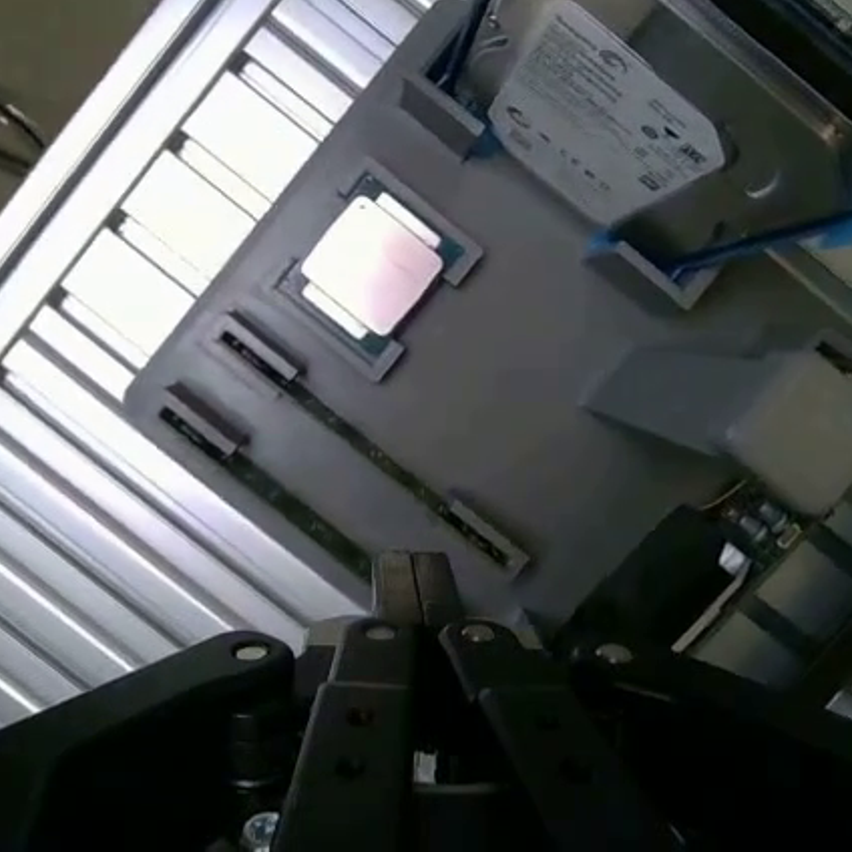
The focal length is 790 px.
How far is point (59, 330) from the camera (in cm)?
32.0
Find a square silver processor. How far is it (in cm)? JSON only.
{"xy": [378, 268], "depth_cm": 29.5}
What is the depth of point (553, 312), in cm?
30.7
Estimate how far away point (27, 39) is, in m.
1.130
